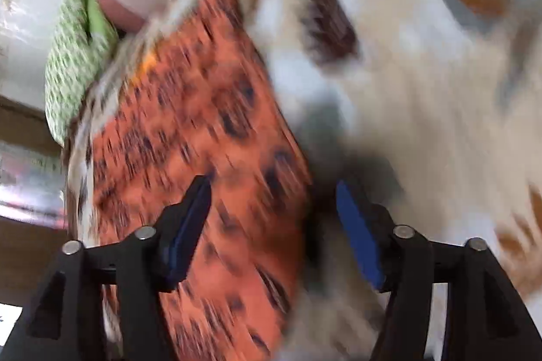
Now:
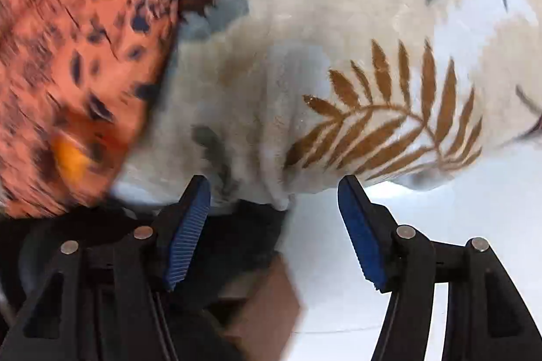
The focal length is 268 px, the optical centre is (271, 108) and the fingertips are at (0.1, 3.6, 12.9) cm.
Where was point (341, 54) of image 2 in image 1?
[507, 212]
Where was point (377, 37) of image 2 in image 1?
[532, 180]
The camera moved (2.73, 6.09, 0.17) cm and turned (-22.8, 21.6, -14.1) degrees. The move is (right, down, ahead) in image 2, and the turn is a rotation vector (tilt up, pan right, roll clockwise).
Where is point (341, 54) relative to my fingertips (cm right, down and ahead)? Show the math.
In image 1: (507, 212)
Lens distortion: too large to triangulate
Depth by eye ~ 14.4 cm
Right of the camera ~ 3.9 cm
Down from the camera ~ -3.0 cm
From the fingertips = (right, down, depth) - fingertips = (3.9, -3.0, 14.4) - (0.1, 3.6, 12.9) = (3.8, -6.6, 1.5) cm
Would the fingertips close on that exact spot? no
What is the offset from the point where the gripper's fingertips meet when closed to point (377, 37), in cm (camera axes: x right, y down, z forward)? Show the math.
In image 1: (532, 180)
Lens distortion: too large to triangulate
Depth by eye ~ 14.0 cm
Right of the camera ~ 6.0 cm
Down from the camera ~ -4.0 cm
From the fingertips = (right, down, depth) - fingertips = (6.0, -4.0, 14.0) - (0.1, 3.6, 12.9) = (5.9, -7.6, 1.1) cm
Would the fingertips close on that exact spot? no
